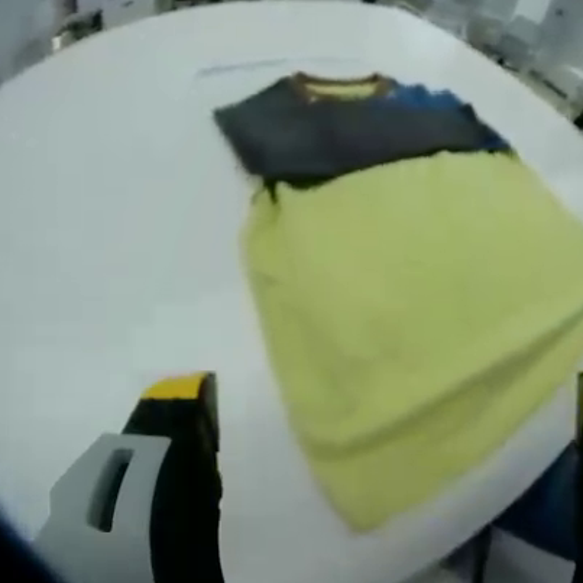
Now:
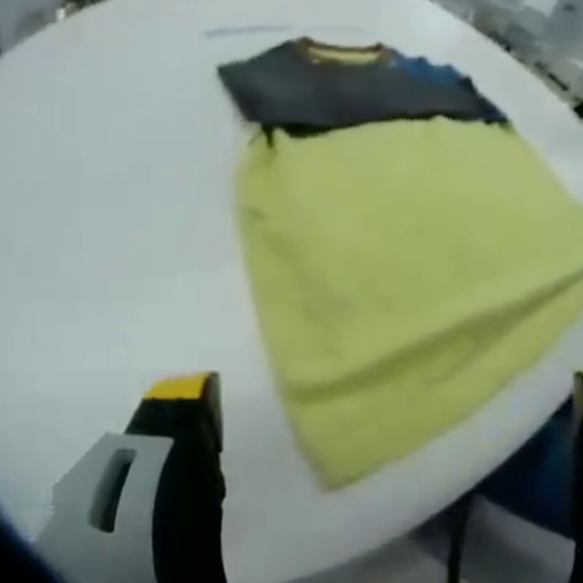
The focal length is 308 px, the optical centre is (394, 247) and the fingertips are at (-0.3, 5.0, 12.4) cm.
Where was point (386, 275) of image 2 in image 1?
[399, 332]
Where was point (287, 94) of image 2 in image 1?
[287, 141]
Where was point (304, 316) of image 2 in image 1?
[322, 378]
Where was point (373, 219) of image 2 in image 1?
[384, 273]
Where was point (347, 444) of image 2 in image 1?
[369, 494]
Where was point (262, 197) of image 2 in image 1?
[270, 261]
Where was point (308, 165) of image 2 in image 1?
[315, 219]
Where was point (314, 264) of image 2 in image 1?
[328, 327]
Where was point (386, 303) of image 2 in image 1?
[401, 360]
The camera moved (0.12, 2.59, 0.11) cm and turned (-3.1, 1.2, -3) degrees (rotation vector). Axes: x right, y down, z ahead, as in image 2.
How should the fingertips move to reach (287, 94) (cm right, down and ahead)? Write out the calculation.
Same point in image 1: (287, 141)
Lens distortion: too large to triangulate
Depth by eye ≈ 24.7 cm
Right of the camera ≈ -9.9 cm
Down from the camera ≈ -14.1 cm
From the fingertips = (right, down, depth) − fingertips = (-9.9, -14.1, 24.7) − (-0.3, 5.0, 12.4) = (-9.6, -19.1, 12.3) cm
Between the fingers? no
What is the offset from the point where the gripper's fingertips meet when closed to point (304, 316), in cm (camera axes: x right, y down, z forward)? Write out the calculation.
Same point in image 1: (322, 378)
Lens distortion: too large to triangulate
Depth by eye ≈ 16.1 cm
Right of the camera ≈ -5.0 cm
Down from the camera ≈ 3.8 cm
From the fingertips = (right, down, depth) − fingertips = (-5.0, 3.8, 16.1) − (-0.3, 5.0, 12.4) = (-4.7, -1.2, 3.7) cm
Between the fingers? no
